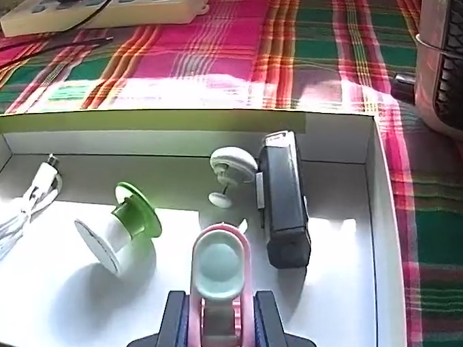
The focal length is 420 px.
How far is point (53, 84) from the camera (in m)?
0.344
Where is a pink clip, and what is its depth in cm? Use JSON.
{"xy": [220, 302], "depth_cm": 10.9}
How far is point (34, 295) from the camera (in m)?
0.194
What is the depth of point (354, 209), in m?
0.209
